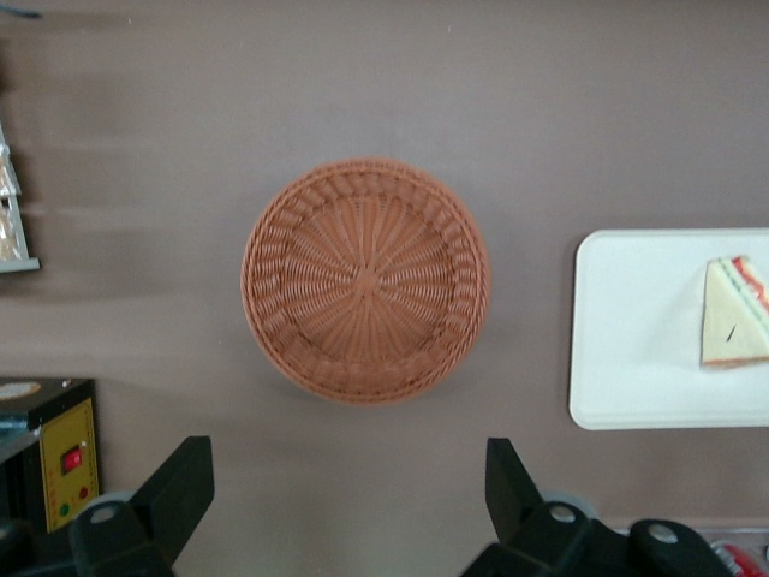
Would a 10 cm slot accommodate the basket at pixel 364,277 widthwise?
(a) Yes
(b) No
b

